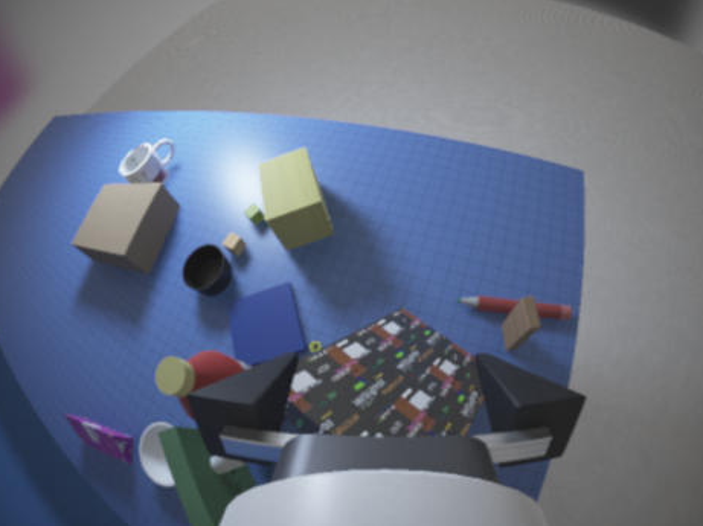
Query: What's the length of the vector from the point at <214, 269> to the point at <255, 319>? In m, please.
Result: 0.12 metres
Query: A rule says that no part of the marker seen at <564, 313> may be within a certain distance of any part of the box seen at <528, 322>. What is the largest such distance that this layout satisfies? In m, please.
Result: 0.01 metres
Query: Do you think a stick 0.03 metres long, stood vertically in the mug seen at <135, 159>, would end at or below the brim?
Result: yes
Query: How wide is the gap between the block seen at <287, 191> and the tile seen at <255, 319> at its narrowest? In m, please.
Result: 0.05 metres
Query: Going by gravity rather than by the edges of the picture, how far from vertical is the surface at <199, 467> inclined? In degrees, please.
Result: 0°
